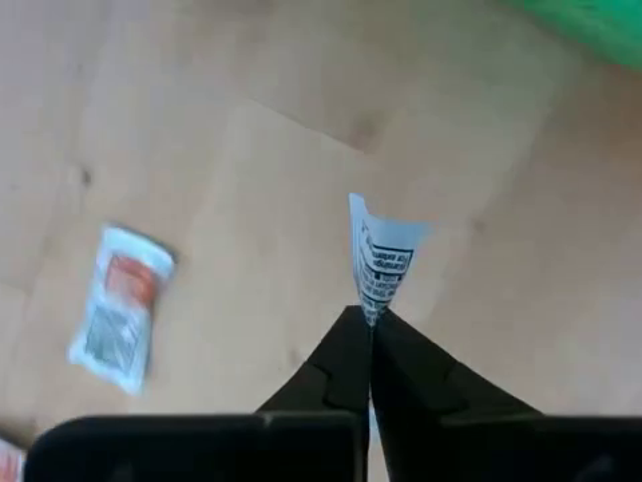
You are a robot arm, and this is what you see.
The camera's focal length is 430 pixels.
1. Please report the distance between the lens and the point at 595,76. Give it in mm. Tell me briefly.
The camera sees the point at 595,76 at a depth of 134mm.
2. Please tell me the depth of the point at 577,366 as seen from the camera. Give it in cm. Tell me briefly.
In camera coordinates, the point at 577,366 has a depth of 16.5cm.
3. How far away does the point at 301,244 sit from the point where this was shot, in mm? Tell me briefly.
The distance between the lens and the point at 301,244 is 153mm.
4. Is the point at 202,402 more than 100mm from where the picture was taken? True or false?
true
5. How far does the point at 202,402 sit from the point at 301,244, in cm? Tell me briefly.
The straight-line distance between the point at 301,244 and the point at 202,402 is 8.0cm.
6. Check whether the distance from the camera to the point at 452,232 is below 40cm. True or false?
true
